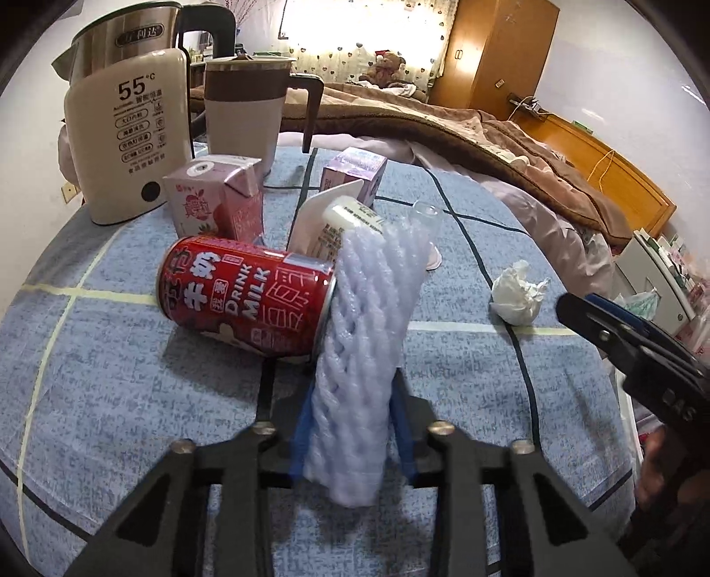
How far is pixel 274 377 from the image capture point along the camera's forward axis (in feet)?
0.426

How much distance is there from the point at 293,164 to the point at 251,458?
310 millimetres

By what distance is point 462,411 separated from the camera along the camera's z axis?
0.444 feet

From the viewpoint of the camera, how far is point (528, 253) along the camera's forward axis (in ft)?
0.868

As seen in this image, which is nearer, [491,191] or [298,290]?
[298,290]

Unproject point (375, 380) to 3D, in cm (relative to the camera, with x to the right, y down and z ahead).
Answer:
(0.8, 2.5, 8.9)

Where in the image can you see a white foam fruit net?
(364, 346)

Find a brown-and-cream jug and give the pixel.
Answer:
(249, 107)

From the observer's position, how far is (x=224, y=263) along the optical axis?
10.7 cm

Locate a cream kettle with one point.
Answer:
[128, 132]

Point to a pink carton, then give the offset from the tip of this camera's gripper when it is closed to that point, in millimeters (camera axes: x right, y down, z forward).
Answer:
[217,202], offset (-69, -89, -8)

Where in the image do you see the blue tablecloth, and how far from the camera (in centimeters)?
(132, 391), 10.4 centimeters

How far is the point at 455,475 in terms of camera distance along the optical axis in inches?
2.25

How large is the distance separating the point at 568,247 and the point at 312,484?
2.752 feet

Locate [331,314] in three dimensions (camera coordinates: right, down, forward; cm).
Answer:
(-0.7, 0.3, 10.1)

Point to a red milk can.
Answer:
[249, 294]

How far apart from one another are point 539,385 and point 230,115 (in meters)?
0.333

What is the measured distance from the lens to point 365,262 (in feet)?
0.331

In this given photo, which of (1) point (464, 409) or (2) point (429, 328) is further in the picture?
(2) point (429, 328)

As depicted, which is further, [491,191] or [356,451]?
[491,191]

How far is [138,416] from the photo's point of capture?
0.098 m

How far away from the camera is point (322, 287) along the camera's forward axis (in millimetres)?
105

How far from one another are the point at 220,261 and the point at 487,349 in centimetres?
16.3
